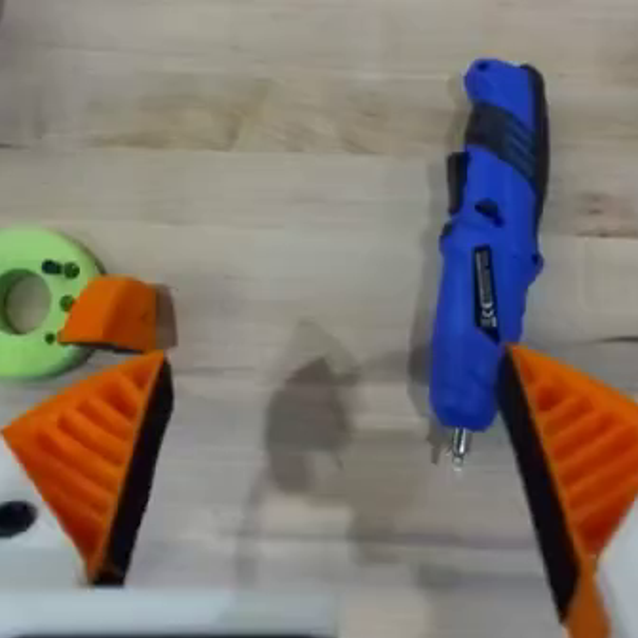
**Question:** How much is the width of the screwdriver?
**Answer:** 5 centimetres

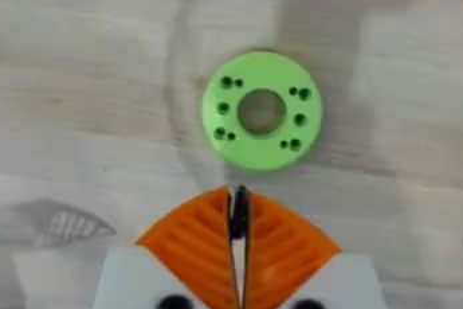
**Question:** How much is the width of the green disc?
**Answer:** 9 centimetres

